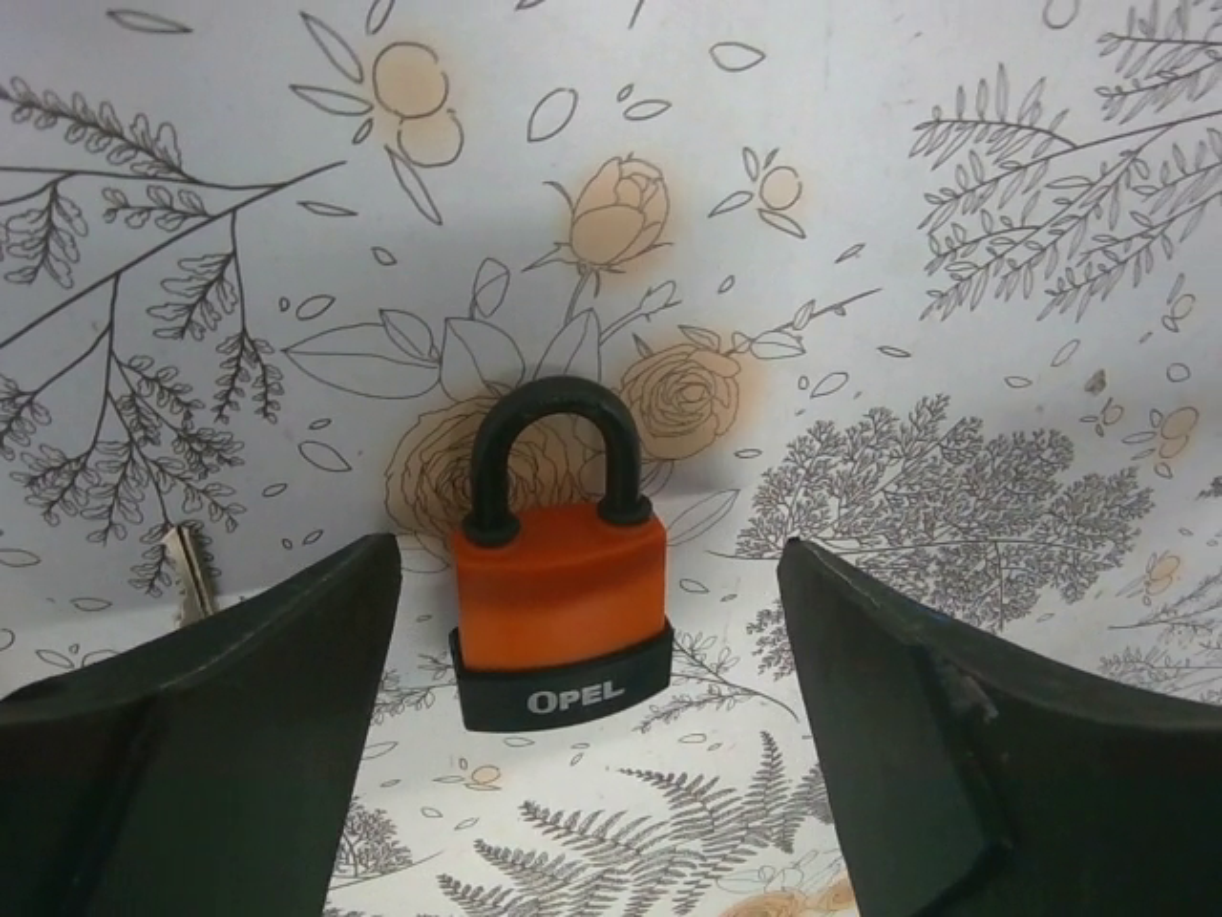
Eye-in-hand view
Distance, the orange padlock @ [562, 635] to the shackle @ [489, 526]? Tell me briefly. -> It's about 2.6 cm.
How wide is the orange padlock @ [562, 635], for grasping purposes? Tell me briefly. -> 4.0 cm or so.
Say the depth of the shackle @ [489, 526]. Tell me briefly. -> It's 14.0 cm away.
